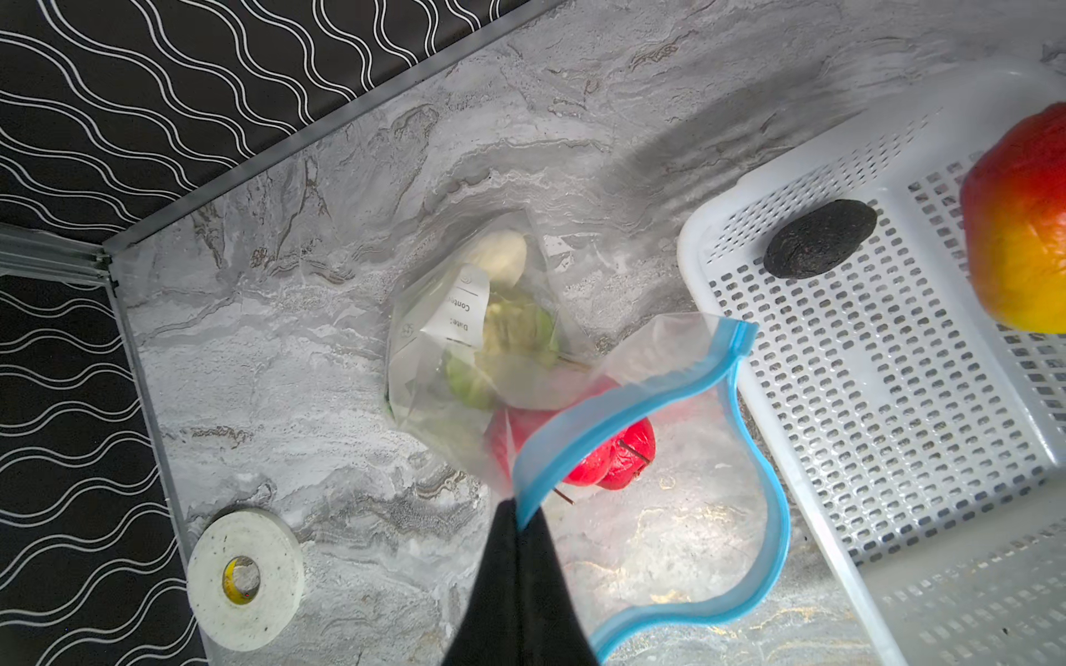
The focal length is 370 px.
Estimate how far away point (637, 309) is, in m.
0.359
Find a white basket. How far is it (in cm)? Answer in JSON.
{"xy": [908, 400], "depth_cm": 31.8}
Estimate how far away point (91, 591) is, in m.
0.359
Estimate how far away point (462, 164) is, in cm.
39.5
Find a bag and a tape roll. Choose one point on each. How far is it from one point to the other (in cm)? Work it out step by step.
Bag: at (660, 489), depth: about 34.0 cm
Tape roll: at (246, 563), depth: about 37.3 cm
Offset across the image: about 41.2 cm
Depth offset = 37.3 - 34.0 = 3.3 cm
Straight-line distance = sqrt(offset across the image^2 + depth offset^2) = sqrt(41.2^2 + 3.3^2) = 41.3 cm
